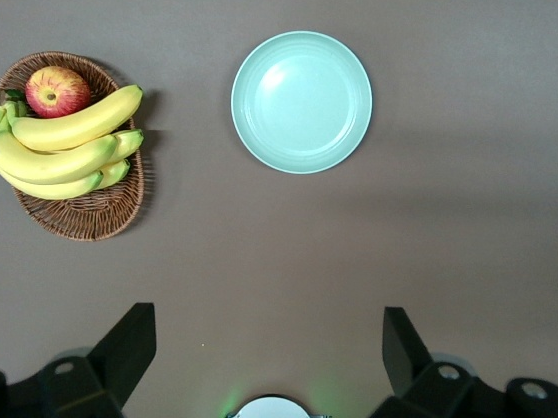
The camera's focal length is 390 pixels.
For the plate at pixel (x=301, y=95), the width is 19.8 centimetres.
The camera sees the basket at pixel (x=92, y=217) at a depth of 60.7 centimetres.
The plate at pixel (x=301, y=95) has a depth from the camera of 56.3 centimetres.
